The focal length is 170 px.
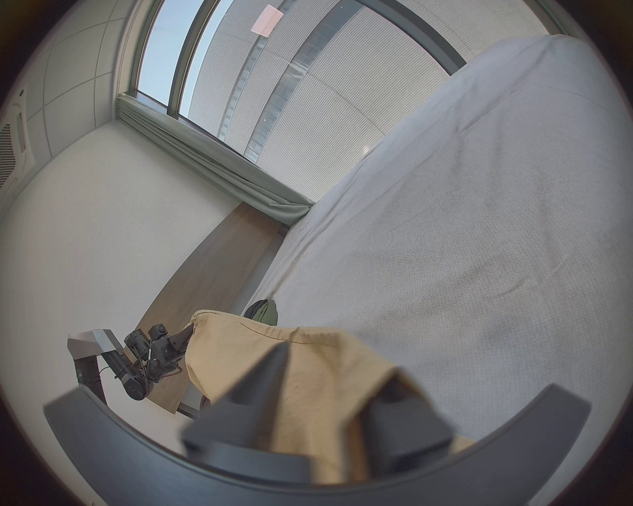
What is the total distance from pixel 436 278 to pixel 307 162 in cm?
120.7

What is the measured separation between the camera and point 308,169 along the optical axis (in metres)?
1.161

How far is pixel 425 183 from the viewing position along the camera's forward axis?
0.778 ft

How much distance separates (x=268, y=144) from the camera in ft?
3.587

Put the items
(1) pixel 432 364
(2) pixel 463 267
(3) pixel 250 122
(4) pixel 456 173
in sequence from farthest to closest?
1. (3) pixel 250 122
2. (4) pixel 456 173
3. (2) pixel 463 267
4. (1) pixel 432 364

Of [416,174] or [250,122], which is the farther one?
[250,122]

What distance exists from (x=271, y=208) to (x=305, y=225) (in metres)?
0.452

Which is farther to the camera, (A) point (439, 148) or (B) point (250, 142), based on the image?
(B) point (250, 142)

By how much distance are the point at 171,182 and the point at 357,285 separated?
64.39 inches

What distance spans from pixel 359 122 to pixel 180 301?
1483 mm

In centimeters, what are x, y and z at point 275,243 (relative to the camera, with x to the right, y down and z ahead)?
(-32.3, -7.9, 134.4)

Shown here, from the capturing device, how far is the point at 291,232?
49.59 inches

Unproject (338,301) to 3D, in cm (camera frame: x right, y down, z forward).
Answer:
(3.4, 7.4, 25.8)

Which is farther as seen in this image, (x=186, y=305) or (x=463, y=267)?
(x=186, y=305)

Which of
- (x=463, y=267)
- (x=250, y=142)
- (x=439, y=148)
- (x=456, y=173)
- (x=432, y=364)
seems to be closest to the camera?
(x=432, y=364)

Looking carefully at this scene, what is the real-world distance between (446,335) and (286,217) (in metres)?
1.263

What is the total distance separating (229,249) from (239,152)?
0.781m

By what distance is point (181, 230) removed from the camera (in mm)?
998

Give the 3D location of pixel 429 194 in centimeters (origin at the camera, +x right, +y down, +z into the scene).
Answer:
(16.6, -8.6, 21.4)

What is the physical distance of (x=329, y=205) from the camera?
0.758 meters

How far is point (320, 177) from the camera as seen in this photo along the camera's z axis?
3.882 ft

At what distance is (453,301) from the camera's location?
0.371 ft

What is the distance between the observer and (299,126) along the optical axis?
0.970m
